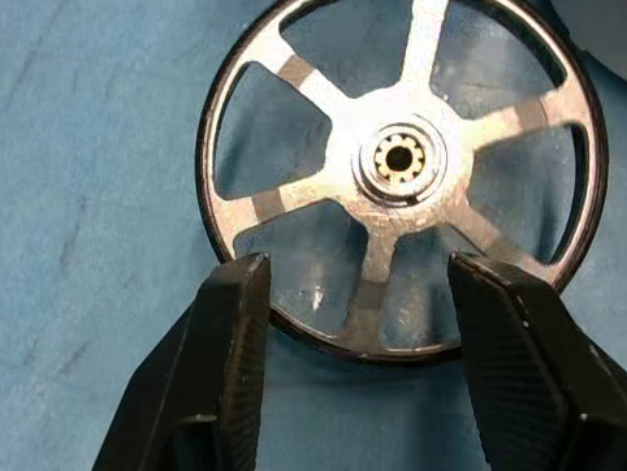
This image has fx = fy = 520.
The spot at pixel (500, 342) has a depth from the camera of 8.1 cm.
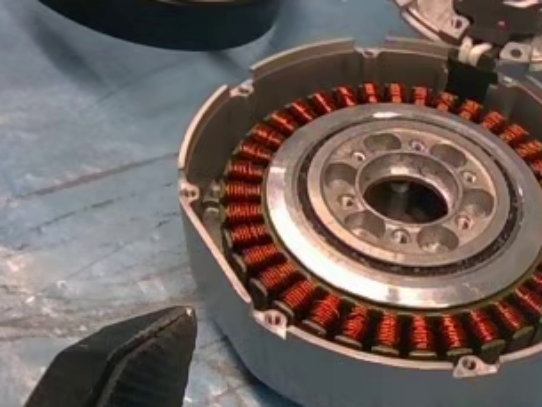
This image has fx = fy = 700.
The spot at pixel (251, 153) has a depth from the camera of 16.5 cm.
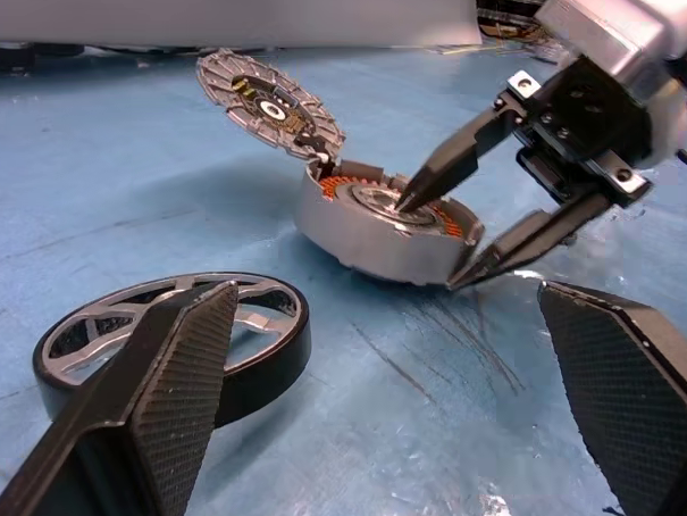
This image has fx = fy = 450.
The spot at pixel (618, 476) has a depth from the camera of 7.4 cm.
